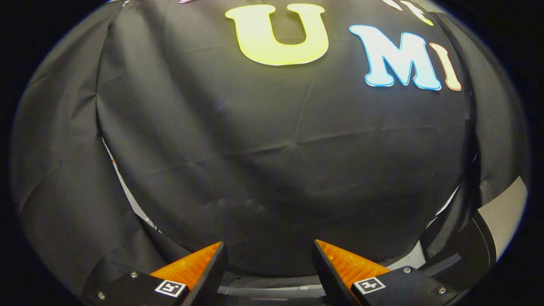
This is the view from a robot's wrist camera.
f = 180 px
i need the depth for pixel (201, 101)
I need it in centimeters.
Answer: 46.1
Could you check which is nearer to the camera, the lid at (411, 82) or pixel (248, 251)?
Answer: can't see any lid
